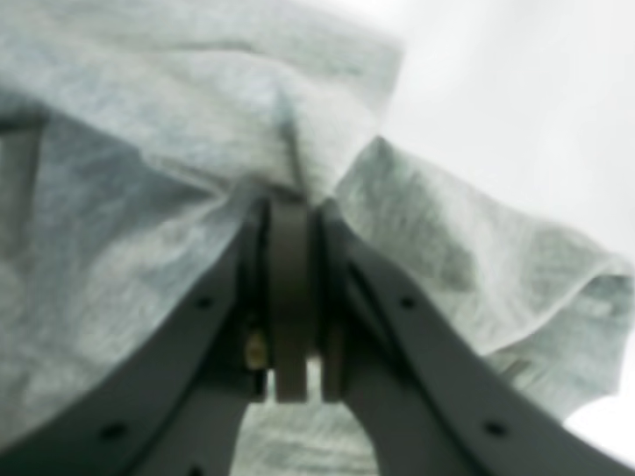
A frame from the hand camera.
- Looking at this photo, what's the depth of pixel column 139, row 379?
- ~65 millimetres
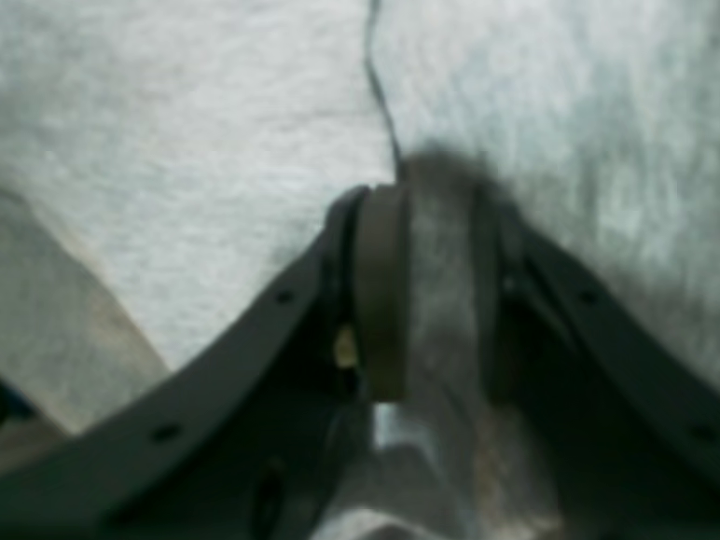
- Looking at this photo, what's the depth of pixel column 155, row 458?
- ~57 millimetres
